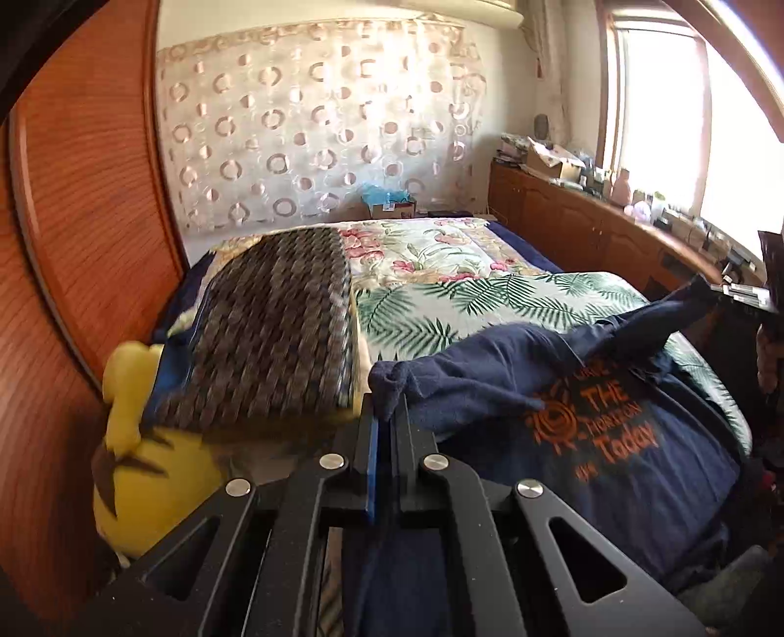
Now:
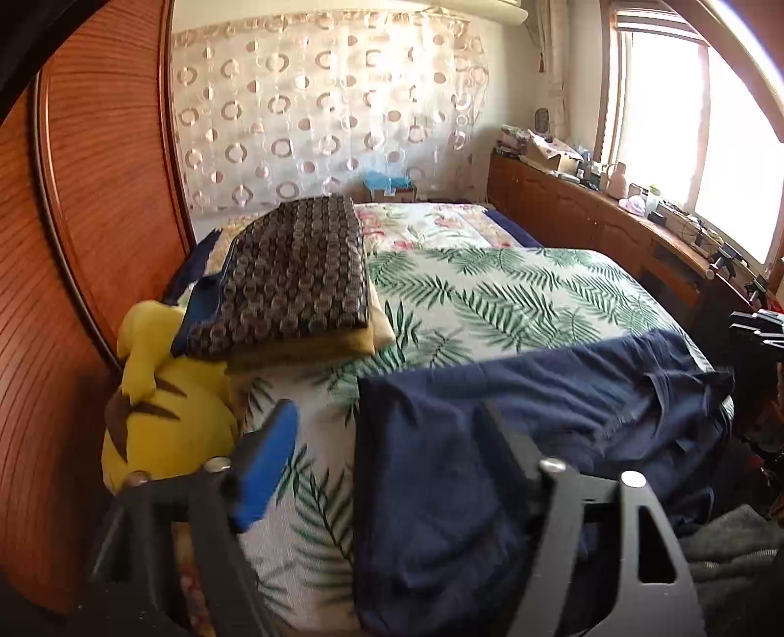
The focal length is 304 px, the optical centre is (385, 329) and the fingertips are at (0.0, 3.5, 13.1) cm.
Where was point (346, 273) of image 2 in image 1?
[326, 339]
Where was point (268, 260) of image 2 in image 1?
[243, 313]
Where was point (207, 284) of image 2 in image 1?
[178, 343]
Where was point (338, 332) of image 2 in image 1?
[317, 415]
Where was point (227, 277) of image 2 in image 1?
[198, 335]
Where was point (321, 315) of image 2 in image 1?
[295, 399]
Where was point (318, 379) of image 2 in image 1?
[304, 455]
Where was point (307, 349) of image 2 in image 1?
[285, 429]
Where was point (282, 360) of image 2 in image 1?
[260, 437]
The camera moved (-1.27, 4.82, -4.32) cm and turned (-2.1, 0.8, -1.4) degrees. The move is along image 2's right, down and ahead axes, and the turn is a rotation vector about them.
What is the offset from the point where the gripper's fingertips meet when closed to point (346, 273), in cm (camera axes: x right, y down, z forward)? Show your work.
Match in image 1: (326, 339)
Lens distortion: small
With the camera's turn undone = (326, 339) rotated by (2.1, -0.8, 1.4) degrees = (322, 326)
Disparity in y = 326 - 273 = 53 px
Pixels from centre = 326 - 329 = -3 px
Depth = (focal length * move down - pixels from centre * move ahead) / disparity = (304 * 4.82 - (-3) * (-4.32)) / 53 = (1465.28 - 12.96) / 53 = 1452.32 / 53 = 27.4 cm
Right of the camera ~ -3.6 cm
Down from the camera ~ -5.2 cm
Offset = (right, down, depth) - fingertips = (-3.6, -5.2, 27.4) - (0.0, 3.5, 13.1) = (-3.6, -8.7, 14.3) cm
If I closed now, would that point be between the fingertips? no
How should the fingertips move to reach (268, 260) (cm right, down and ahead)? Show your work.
Match in image 1: (243, 313)
Lens distortion: too large to triangulate
Depth ~ 32.5 cm
Right of the camera ~ -13.4 cm
Down from the camera ~ -7.9 cm
Offset = (right, down, depth) - fingertips = (-13.4, -7.9, 32.5) - (0.0, 3.5, 13.1) = (-13.4, -11.4, 19.4) cm
If I closed now, would that point be between the fingertips? no
